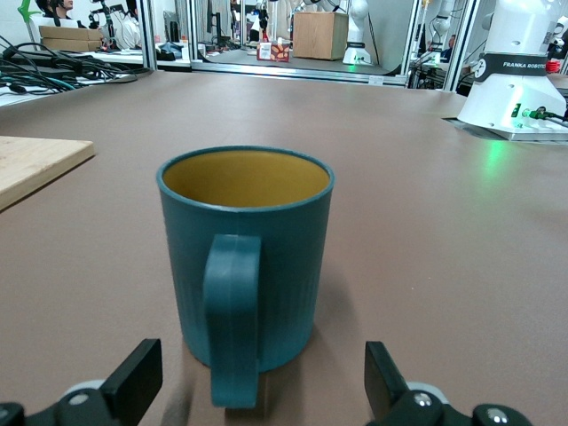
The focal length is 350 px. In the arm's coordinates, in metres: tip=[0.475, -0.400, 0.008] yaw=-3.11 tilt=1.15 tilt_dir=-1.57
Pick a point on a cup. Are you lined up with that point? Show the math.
Cup: pixel (243, 258)
Where the gripper would land if it went straight down: (265, 346)
Offset right in the image ~ -0.007 m
Offset up in the image ~ -0.015 m (measured in the arm's xy plane; from this camera angle, the point appears above the landing spot)
Image right, in the arm's axes = (cos(yaw), sin(yaw)) = (cos(-3.11), sin(-3.11)) = (-1.000, -0.032)
Image up, in the arm's axes = (-sin(yaw), cos(yaw)) = (0.032, -1.000)
Move = offset right * image right + offset up * image up = -0.007 * (-1.000, -0.032) + (-0.015) * (0.032, -1.000) = (0.007, 0.015) m
Target = tip + move = (0.475, -0.400) + (0.007, 0.015) = (0.482, -0.385) m
Distance to move = sqrt(0.007**2 + 0.015**2) = 0.017 m
Lined up (within 0.02 m)? 0.017 < 0.02, so yes
